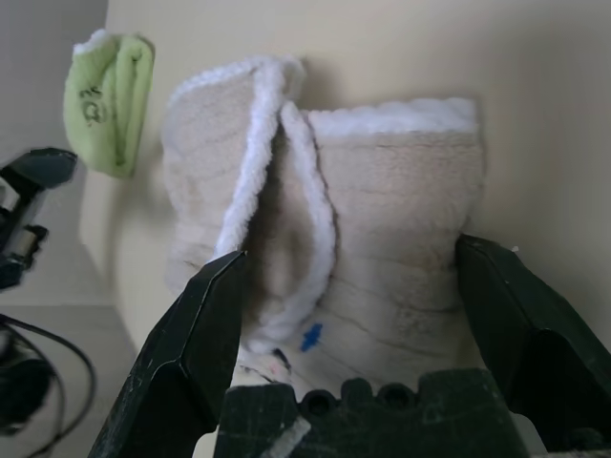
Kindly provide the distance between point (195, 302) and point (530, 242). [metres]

Roughly 0.090m.

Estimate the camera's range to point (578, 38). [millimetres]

Roughly 100mm.

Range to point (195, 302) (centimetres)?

Roughly 9.1cm.

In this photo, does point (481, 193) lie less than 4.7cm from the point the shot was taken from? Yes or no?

No.

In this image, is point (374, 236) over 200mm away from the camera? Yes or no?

No.

